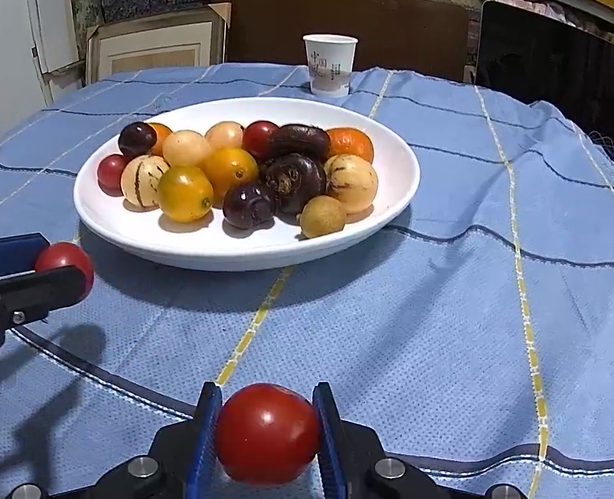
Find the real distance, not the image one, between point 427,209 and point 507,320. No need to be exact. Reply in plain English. About 12cm.
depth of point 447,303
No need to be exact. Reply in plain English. It's roughly 21cm from the lens.
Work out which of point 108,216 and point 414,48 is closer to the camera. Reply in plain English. Point 108,216 is closer to the camera.
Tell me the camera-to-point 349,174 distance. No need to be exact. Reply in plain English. The camera is 25cm from point 349,174.
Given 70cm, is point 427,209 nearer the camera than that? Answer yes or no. yes
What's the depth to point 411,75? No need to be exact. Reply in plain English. About 62cm from the camera.
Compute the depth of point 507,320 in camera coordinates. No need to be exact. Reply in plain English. The camera is 20cm from point 507,320.
